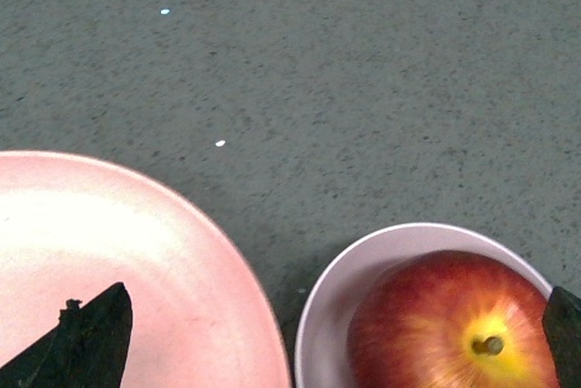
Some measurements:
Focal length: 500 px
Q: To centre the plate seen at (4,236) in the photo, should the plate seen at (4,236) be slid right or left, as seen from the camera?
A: Right.
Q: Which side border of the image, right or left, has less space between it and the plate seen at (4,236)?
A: Left.
